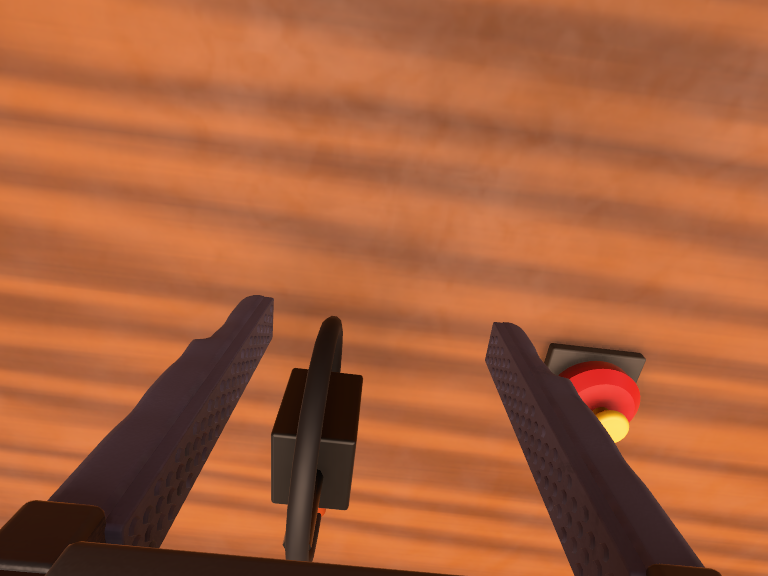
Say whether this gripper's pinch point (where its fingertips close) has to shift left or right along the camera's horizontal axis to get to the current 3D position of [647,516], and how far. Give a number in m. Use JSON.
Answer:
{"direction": "right", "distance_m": 0.050}

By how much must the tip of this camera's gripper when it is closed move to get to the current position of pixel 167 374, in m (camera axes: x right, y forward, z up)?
(-0.052, -0.059, -0.005)

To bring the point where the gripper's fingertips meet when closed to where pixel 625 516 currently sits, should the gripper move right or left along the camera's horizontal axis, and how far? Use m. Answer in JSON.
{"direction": "right", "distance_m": 0.045}

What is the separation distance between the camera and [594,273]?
0.326m

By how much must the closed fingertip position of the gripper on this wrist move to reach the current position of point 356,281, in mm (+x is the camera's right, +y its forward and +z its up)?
(-20, 164, 20)

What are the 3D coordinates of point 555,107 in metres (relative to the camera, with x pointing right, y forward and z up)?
(0.108, 0.280, 0.113)

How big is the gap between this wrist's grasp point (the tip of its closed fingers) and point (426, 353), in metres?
0.196

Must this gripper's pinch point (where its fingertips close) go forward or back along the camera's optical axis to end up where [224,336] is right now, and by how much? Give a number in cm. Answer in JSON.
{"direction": "back", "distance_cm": 3.8}

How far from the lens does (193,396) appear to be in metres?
0.103

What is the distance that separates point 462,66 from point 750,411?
36.8 centimetres

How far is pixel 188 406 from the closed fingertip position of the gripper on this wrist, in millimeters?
81

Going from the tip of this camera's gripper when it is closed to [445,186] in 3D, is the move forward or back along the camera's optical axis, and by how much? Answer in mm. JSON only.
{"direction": "forward", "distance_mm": 134}

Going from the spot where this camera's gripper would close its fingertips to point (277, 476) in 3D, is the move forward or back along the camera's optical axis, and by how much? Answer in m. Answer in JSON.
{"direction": "forward", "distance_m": 0.050}

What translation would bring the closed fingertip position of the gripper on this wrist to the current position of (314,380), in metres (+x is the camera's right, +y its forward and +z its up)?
(-0.029, 0.021, -0.024)

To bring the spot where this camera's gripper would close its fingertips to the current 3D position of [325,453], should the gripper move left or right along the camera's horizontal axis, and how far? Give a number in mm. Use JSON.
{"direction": "left", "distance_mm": 27}

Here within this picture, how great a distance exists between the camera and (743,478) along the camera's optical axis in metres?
0.405

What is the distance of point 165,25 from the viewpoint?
265mm

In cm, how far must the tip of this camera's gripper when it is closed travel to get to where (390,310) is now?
17.4

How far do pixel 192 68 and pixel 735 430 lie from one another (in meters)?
0.505

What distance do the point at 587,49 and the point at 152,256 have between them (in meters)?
0.321
